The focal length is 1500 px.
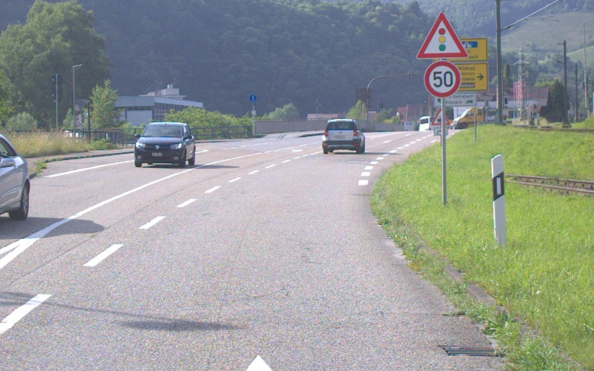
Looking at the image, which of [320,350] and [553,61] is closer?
[320,350]

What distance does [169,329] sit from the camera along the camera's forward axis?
34.8 ft

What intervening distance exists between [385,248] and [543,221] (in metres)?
2.77

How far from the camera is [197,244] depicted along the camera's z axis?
1786 cm

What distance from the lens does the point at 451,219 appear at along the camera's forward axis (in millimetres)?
19625

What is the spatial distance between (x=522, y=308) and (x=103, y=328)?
120 inches

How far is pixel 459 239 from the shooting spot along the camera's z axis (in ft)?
56.5

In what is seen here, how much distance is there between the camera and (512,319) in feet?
36.3

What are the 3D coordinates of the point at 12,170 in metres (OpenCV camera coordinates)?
(-4.06, -0.21, 21.34)

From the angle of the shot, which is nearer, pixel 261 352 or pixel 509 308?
pixel 261 352

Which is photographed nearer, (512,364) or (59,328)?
(512,364)

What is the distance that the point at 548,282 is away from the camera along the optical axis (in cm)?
1216

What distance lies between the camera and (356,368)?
9.21 metres

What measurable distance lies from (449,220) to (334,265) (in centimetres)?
454

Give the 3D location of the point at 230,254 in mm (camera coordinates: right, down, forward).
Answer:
(-730, 749, 16476)

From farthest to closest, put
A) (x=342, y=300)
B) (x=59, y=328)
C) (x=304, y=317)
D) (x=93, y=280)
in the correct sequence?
1. (x=93, y=280)
2. (x=342, y=300)
3. (x=304, y=317)
4. (x=59, y=328)

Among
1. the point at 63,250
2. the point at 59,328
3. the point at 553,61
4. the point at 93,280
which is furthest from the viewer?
the point at 553,61

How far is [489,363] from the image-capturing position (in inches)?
374

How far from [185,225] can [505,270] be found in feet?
27.3

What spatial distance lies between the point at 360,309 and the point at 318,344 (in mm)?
1937

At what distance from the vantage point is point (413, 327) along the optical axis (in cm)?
1101

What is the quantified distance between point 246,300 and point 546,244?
13.2ft

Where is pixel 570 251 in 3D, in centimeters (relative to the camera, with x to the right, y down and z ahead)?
(262, 63, 1452)
